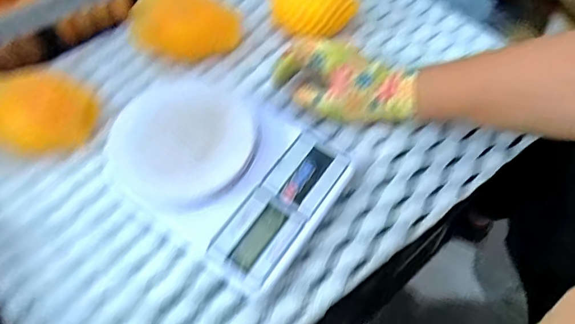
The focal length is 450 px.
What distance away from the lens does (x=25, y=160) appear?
1.476 ft

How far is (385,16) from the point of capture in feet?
1.862

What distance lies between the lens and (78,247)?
0.398 meters

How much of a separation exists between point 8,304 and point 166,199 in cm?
15.1

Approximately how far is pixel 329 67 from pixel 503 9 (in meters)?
0.801

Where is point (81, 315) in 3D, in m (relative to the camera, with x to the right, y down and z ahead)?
(-0.168, 0.125, 0.363)

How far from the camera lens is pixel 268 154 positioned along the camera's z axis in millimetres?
420

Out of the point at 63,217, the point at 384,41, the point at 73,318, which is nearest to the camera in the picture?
the point at 73,318

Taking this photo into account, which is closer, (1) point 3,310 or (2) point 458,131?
(1) point 3,310

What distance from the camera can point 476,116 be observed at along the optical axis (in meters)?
0.401

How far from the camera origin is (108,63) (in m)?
0.574

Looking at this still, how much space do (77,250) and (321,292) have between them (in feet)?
0.716

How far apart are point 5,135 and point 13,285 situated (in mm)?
162

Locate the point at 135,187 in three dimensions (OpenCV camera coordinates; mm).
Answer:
(-141, 24, 414)

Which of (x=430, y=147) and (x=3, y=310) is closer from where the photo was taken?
(x=3, y=310)

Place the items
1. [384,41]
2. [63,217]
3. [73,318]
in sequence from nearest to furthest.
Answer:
[73,318] < [63,217] < [384,41]

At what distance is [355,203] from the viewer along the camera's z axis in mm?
414

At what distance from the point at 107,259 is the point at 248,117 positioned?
0.182 metres

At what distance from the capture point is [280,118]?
17.67 inches

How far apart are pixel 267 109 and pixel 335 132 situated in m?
0.072

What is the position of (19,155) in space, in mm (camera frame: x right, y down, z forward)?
(-272, -7, 452)

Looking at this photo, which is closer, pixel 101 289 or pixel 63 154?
pixel 101 289

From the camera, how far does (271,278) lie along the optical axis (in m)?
0.368
